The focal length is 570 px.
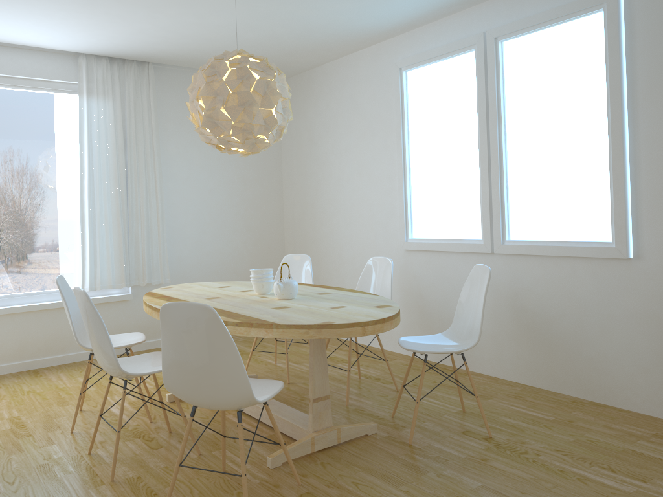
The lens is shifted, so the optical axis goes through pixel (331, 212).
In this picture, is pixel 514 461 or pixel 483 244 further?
pixel 483 244

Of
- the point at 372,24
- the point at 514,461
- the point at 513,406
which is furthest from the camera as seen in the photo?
the point at 372,24

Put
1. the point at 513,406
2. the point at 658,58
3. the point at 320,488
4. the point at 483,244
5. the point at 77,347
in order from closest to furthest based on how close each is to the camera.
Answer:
the point at 320,488, the point at 658,58, the point at 513,406, the point at 483,244, the point at 77,347

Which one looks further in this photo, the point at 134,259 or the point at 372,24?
the point at 134,259

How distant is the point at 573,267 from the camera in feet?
11.9

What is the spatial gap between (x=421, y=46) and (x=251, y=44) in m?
1.46

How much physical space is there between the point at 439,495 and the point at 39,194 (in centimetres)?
414

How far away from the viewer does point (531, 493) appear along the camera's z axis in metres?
2.44

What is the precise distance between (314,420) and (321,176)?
3.15 meters

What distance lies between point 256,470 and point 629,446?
186cm

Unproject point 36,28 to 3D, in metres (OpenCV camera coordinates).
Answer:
(-2.23, -1.40, 4.34)

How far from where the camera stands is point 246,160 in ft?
19.9

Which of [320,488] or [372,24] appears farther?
[372,24]

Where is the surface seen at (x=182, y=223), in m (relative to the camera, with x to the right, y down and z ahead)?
(-1.46, 0.11, 5.64)

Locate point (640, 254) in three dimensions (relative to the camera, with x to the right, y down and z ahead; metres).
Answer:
(1.78, 0.24, 3.30)

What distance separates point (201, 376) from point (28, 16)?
3206mm

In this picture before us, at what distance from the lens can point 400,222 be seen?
4.80 m

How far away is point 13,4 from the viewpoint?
387 centimetres

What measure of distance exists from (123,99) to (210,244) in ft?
5.33

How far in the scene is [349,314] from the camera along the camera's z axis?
9.10 ft

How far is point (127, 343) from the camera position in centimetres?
355

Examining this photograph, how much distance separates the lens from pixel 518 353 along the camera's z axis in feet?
13.0

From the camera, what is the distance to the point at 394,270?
4.95 meters
